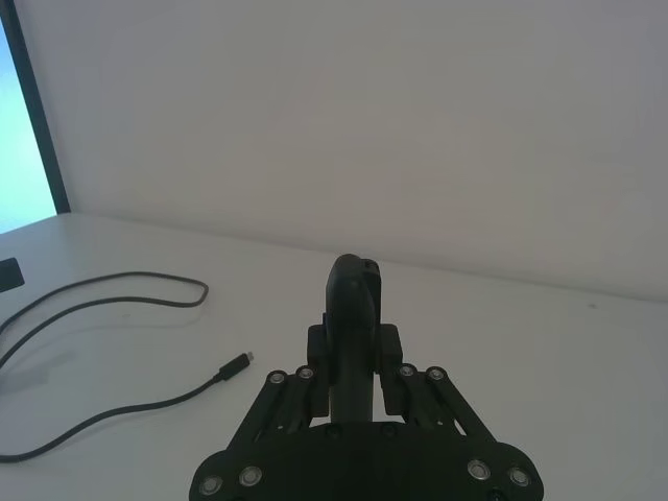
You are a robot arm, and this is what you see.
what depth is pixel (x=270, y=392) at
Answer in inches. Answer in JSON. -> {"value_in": 5.5}
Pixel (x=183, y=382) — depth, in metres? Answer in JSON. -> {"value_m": 0.368}
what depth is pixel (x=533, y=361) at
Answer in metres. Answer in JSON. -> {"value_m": 0.405}
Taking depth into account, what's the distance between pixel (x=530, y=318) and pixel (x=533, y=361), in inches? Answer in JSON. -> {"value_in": 2.9}
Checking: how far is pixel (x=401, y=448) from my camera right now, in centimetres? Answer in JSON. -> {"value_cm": 10.5}
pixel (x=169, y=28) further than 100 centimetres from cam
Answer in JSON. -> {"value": false}
